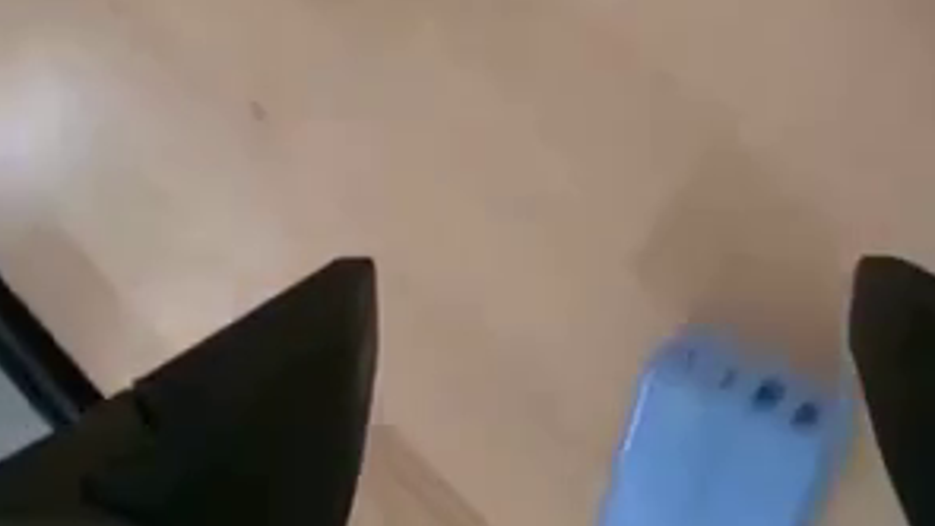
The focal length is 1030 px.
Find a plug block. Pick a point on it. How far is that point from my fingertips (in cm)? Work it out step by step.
Where the fingertips would meet: at (632, 303), depth ≈ 10.9 cm
Plug block: at (724, 492), depth ≈ 22.3 cm
Forward = object depth − fingertip depth = 22.3 − 10.9 = 11.4 cm
Right of the fingertips ≈ 3.1 cm
Down from the fingertips ≈ 6.1 cm
Straight-line distance = √(forward² + right² + down²) = √(11.4² + 3.1² + 6.1²) = 13.3 cm
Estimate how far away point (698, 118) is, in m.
0.24
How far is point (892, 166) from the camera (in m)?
0.22
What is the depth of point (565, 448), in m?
0.27
